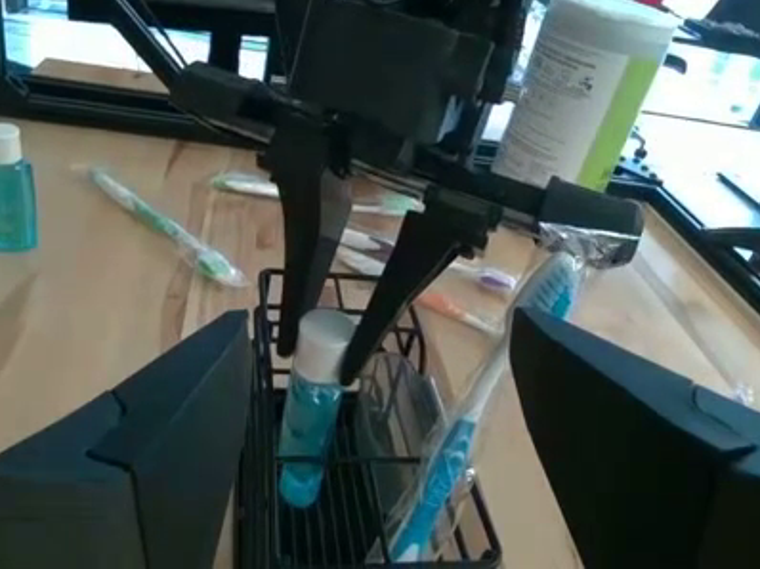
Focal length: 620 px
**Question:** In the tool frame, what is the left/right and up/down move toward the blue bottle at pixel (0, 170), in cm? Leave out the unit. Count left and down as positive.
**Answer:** [23.1, 5.4]

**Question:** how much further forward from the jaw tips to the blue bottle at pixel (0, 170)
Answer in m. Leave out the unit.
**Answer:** 0.298

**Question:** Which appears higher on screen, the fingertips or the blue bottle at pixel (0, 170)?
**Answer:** the blue bottle at pixel (0, 170)

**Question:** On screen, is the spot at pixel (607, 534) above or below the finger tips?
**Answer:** below

